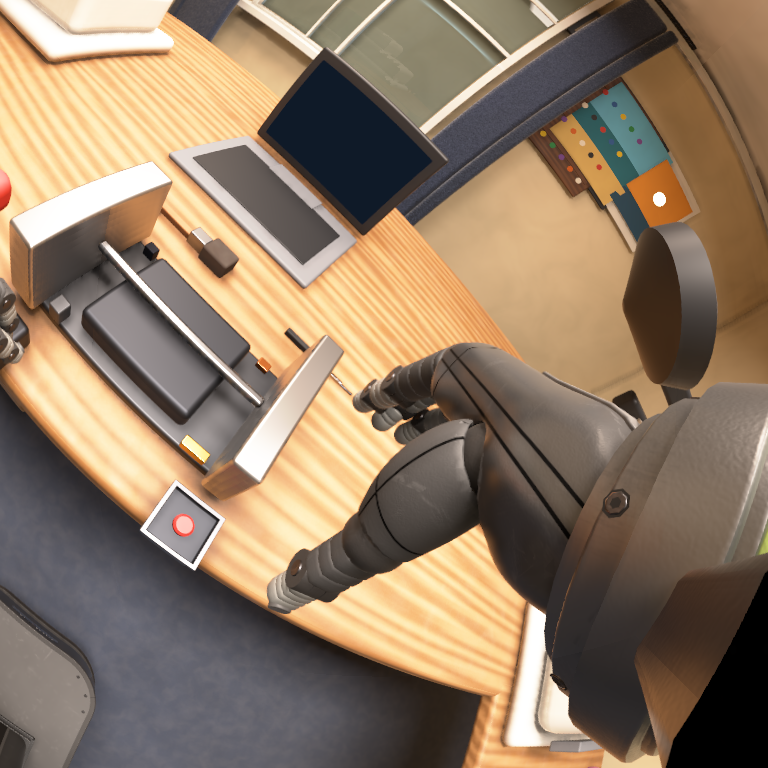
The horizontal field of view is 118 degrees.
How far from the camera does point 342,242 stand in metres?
0.876

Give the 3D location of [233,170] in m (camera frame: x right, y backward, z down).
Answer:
(-0.339, -0.696, -0.481)

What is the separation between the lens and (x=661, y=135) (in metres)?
1.403

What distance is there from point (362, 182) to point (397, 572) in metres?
0.883

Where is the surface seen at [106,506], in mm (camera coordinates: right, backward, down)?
(-852, -879, 376)

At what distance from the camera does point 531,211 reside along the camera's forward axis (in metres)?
2.015

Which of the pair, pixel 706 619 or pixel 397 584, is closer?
pixel 706 619

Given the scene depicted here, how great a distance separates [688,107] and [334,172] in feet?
7.264

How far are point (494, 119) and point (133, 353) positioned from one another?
6.507 ft

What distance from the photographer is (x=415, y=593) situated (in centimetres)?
59.2

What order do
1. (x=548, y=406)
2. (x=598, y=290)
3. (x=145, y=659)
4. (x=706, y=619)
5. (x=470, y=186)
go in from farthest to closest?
(x=598, y=290) → (x=470, y=186) → (x=145, y=659) → (x=548, y=406) → (x=706, y=619)

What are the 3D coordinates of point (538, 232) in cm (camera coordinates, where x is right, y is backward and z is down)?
(97.6, -208.4, -95.8)

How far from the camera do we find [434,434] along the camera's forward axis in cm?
8.2

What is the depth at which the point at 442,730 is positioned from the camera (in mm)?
1249

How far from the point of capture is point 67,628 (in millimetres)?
616

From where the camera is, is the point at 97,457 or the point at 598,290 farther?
the point at 598,290

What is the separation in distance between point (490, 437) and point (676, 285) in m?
0.463

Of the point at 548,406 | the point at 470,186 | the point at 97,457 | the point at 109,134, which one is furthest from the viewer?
the point at 470,186

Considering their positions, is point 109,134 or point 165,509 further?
point 109,134

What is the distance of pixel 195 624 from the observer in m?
0.902

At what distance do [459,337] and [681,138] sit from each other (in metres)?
2.023

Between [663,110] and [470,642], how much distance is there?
8.681 feet

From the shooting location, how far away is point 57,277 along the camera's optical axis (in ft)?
1.072
